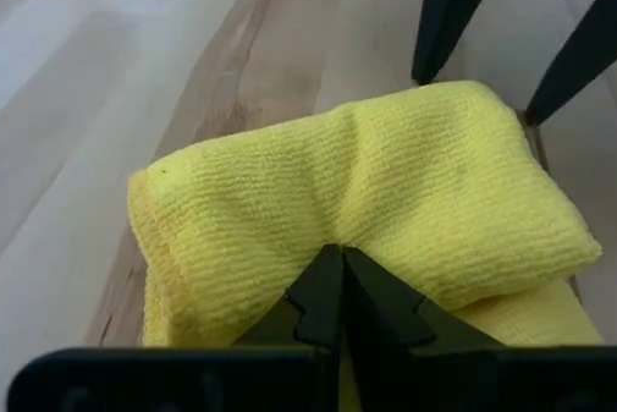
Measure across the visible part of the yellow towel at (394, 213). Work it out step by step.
Physical size ≈ 10.8 cm
Edge pixels: (130, 215), (577, 212)
Apparent size = √((577 - 130)² + (215 - 212)²) = 447 px
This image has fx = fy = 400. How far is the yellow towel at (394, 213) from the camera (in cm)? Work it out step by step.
Distance from the camera = focal length × physical size / apparent size = 400 × 10.8 / 447 = 9.7 cm
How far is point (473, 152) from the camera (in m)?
0.11
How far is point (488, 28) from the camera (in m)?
0.17
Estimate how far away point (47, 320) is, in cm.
10.6
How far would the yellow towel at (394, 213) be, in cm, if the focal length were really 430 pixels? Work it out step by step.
Distance from the camera = focal length × physical size / apparent size = 430 × 10.8 / 447 = 10.4 cm
